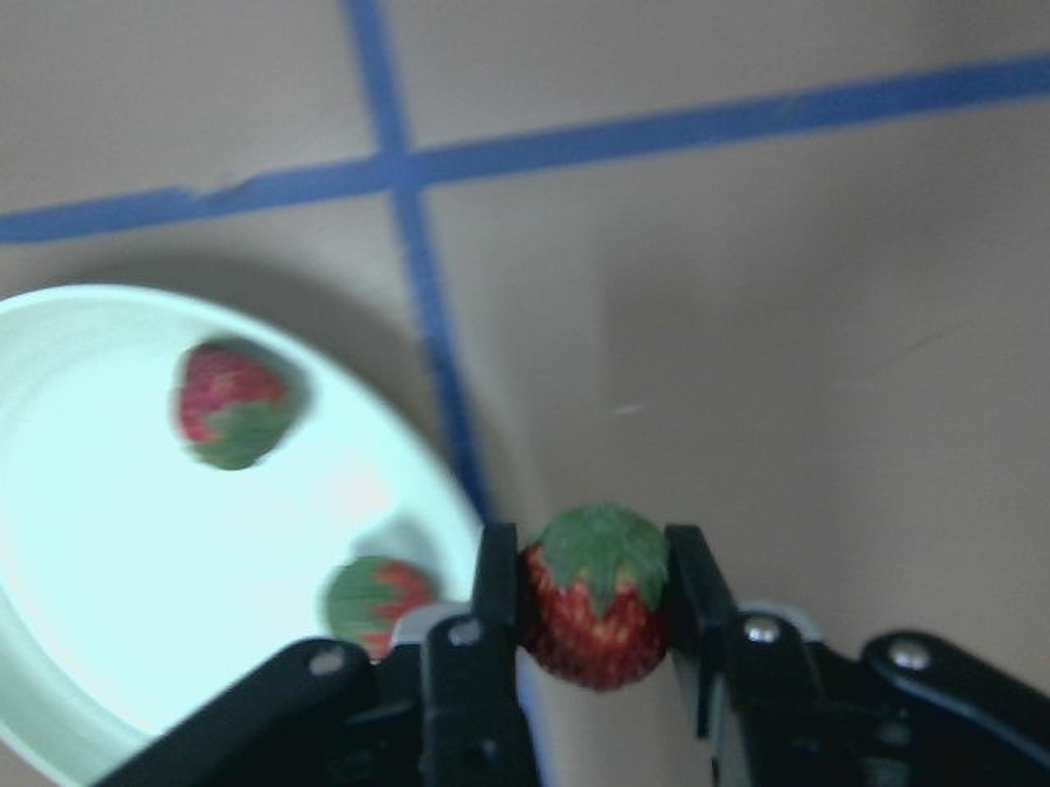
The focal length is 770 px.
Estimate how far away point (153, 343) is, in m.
0.209
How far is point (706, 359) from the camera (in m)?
0.202
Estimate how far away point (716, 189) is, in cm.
18.7
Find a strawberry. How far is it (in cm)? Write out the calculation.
Location: (596, 564)
Endpoints: (594, 505), (594, 689)
Span in the image = 689 − 505 = 184 px
Real span ≈ 3.3 cm
Distance = focal length × real span / span in the image = 770 × 3.3 / 184 = 13.8 cm
